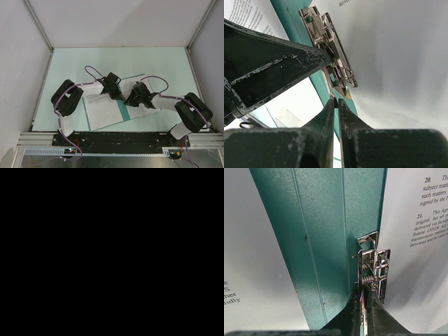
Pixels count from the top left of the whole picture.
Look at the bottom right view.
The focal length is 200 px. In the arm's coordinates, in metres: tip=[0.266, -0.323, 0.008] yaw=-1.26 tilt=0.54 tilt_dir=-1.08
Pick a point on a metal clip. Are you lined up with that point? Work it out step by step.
Metal clip: at (373, 261)
Spot straight below the gripper: (364, 294)
Gap right in the image ≈ 0.005 m
Gap up in the image ≈ 0.032 m
Image right, in the arm's axes = (cos(yaw), sin(yaw)) = (cos(-1.26), sin(-1.26)) = (0.306, -0.952)
Image up, in the arm's axes = (-sin(yaw), cos(yaw)) = (0.952, 0.306)
Move = gap right × image right + gap up × image up = 0.005 × (0.306, -0.952) + 0.032 × (0.952, 0.306) = (0.032, 0.005) m
New position = tip + move = (0.266, -0.323) + (0.032, 0.005) = (0.298, -0.318) m
Distance to move = √(0.032² + 0.005²) = 0.032 m
Lined up (within 0.02 m)? 0.032 ≥ 0.02, so no
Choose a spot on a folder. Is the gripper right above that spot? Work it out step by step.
Folder: at (316, 226)
Spot straight below the gripper: (364, 294)
Gap right in the image ≈ -0.026 m
Gap up in the image ≈ 0.069 m
Image right, in the arm's axes = (cos(yaw), sin(yaw)) = (cos(-1.26), sin(-1.26)) = (0.306, -0.952)
Image up, in the arm's axes = (-sin(yaw), cos(yaw)) = (0.952, 0.306)
Move = gap right × image right + gap up × image up = -0.026 × (0.306, -0.952) + 0.069 × (0.952, 0.306) = (0.058, 0.046) m
New position = tip + move = (0.266, -0.323) + (0.058, 0.046) = (0.324, -0.277) m
Distance to move = √(0.058² + 0.046²) = 0.074 m
Lined up (within 0.02 m)? 0.074 ≥ 0.02, so no
